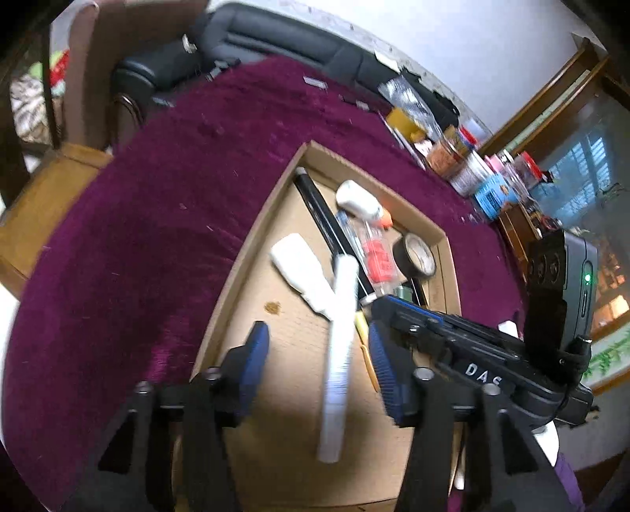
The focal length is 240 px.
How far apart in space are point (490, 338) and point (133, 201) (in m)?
0.281

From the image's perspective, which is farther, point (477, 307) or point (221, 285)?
point (477, 307)

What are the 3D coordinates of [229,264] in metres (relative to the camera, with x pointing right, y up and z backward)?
(-0.060, 0.001, -0.160)

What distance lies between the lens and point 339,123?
0.354 meters

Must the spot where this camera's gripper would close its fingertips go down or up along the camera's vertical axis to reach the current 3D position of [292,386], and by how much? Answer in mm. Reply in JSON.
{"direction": "down", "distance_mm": 42}

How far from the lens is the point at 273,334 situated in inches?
5.94

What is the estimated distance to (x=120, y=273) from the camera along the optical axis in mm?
115

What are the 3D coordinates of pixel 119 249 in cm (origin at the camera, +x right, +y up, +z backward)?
(-12.8, 1.1, -11.9)

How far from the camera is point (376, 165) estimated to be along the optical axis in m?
0.340

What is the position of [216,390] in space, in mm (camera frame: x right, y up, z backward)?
(-34, -42, -69)

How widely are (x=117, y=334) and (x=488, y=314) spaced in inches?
18.09

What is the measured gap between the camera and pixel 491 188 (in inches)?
18.22

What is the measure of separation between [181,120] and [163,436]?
0.270 metres

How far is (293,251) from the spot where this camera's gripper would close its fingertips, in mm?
55

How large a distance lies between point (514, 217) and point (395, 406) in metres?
1.426

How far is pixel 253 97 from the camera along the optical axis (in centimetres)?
27.5

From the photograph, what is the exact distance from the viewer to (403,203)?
0.813 feet

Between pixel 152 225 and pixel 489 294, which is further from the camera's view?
pixel 489 294

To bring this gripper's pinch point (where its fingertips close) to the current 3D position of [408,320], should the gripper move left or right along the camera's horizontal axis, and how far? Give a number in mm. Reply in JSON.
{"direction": "right", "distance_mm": 59}

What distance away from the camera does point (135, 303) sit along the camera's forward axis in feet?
0.374

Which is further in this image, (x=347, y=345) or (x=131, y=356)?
(x=347, y=345)

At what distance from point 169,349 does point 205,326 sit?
1.09 inches

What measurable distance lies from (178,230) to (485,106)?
81.72 inches

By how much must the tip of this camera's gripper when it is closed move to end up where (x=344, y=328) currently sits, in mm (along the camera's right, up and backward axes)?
(19, -6, -25)

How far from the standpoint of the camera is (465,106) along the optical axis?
1234 mm

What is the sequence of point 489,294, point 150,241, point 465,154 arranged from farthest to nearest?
1. point 465,154
2. point 489,294
3. point 150,241

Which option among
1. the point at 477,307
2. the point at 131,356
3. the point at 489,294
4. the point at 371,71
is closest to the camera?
the point at 131,356
